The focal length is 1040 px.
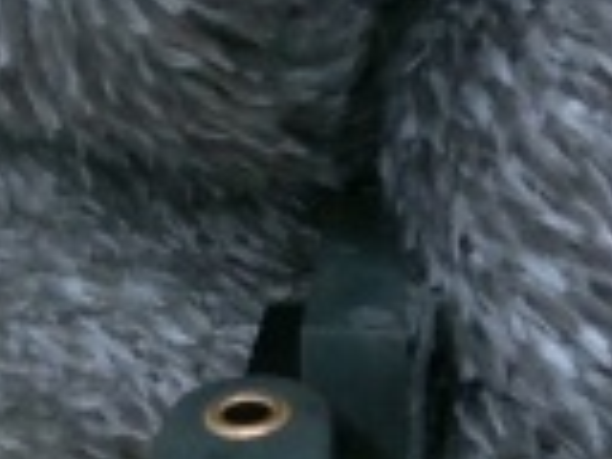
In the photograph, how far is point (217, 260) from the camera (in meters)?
0.097

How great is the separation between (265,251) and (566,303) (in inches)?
1.20

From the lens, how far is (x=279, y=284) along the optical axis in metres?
0.097

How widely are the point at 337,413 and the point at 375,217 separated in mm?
22

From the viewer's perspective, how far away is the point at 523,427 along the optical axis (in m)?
0.077

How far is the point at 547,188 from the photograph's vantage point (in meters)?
0.078

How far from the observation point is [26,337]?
0.095 metres

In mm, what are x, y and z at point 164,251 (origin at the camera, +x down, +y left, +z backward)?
(2, 12, -96)

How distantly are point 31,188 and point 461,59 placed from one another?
39 millimetres

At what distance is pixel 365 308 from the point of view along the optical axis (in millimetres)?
76

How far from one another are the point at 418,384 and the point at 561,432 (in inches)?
0.45

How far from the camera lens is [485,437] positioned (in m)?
0.078

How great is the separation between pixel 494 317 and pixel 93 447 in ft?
0.129

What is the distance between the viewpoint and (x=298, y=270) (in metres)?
0.097

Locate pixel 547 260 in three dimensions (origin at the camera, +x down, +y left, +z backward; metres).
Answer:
(0.002, -0.019, -0.078)

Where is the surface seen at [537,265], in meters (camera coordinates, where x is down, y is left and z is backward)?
(0.003, -0.018, -0.078)

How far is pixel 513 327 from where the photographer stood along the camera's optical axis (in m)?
0.078
